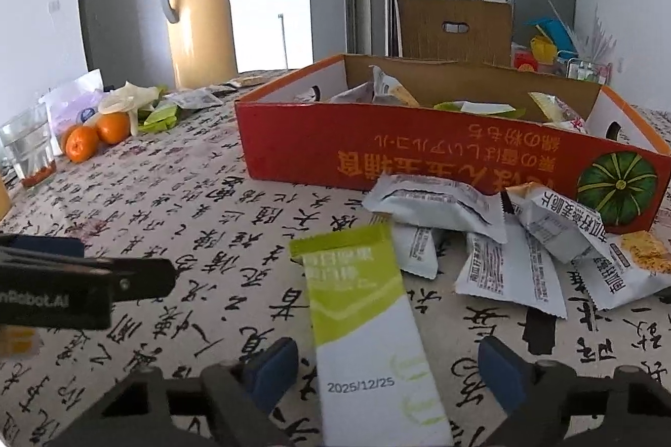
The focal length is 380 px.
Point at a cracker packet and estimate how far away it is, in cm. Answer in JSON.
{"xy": [417, 200], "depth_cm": 20.7}
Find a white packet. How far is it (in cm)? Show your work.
Position in the image: (414, 244)
Edge pixels: (412, 274), (415, 227)
Span in the image = √((415 - 412)² + (274 - 227)²) = 47 px
Actual span ≈ 2.7 cm
Depth = focal length × actual span / span in the image = 380 × 2.7 / 47 = 21.8 cm
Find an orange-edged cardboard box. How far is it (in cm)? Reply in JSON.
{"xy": [341, 146], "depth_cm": 25.8}
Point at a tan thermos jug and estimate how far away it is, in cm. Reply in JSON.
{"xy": [198, 6], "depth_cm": 52.9}
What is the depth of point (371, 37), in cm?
362.9
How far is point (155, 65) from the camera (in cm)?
272.7
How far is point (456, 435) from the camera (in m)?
0.133
